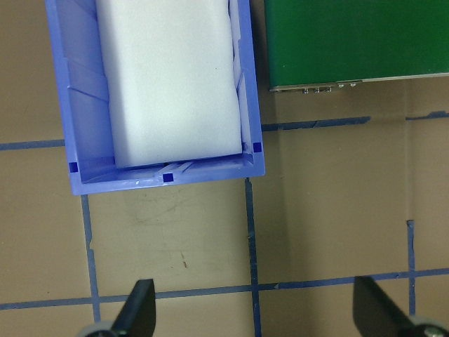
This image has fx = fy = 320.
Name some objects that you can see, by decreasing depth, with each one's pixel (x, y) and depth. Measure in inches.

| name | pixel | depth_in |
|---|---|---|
| white foam sheet | [168, 66] | 16.7 |
| green box | [312, 43] | 15.3 |
| blue plastic bin | [82, 81] | 14.0 |

